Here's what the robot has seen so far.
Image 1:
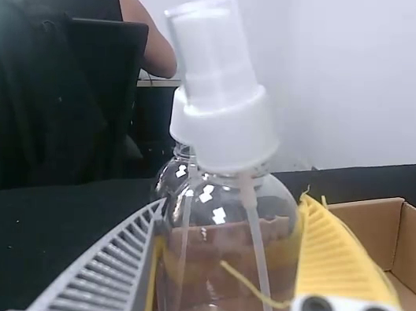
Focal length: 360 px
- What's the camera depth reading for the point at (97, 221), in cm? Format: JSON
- {"answer_cm": 30.2}
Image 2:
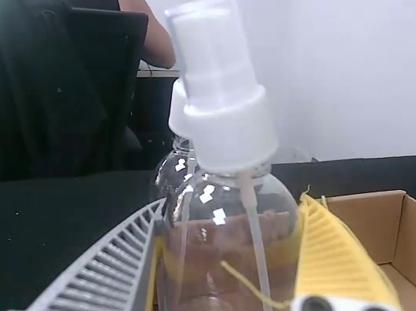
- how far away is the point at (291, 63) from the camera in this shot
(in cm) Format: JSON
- {"answer_cm": 148.5}
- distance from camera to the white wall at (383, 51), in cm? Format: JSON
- {"answer_cm": 94.7}
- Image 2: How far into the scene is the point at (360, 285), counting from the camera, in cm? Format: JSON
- {"answer_cm": 8.6}
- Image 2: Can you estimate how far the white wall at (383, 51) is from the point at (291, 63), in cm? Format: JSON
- {"answer_cm": 56.1}
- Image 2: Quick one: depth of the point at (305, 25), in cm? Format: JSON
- {"answer_cm": 134.0}
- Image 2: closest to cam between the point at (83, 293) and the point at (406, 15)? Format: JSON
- {"answer": "point at (83, 293)"}
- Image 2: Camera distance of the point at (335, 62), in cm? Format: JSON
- {"answer_cm": 117.0}
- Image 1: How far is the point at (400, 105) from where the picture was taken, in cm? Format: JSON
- {"answer_cm": 90.1}
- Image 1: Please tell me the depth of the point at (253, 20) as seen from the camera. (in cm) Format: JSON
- {"answer_cm": 150.0}
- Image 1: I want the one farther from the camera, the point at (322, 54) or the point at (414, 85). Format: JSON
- {"answer": "point at (322, 54)"}
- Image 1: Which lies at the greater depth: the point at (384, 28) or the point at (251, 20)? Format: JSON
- {"answer": "point at (251, 20)"}
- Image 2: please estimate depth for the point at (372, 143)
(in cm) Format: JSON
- {"answer_cm": 102.0}
